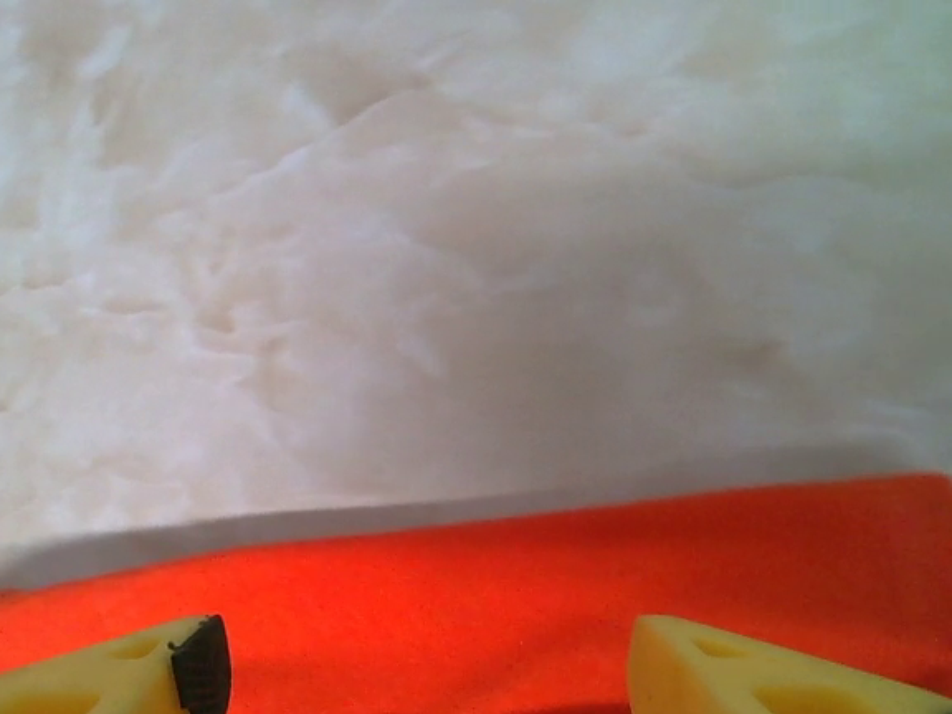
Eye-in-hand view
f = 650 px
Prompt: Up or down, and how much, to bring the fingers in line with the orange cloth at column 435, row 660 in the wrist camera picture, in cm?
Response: 5.5 down

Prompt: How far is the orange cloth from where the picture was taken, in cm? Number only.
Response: 16.1

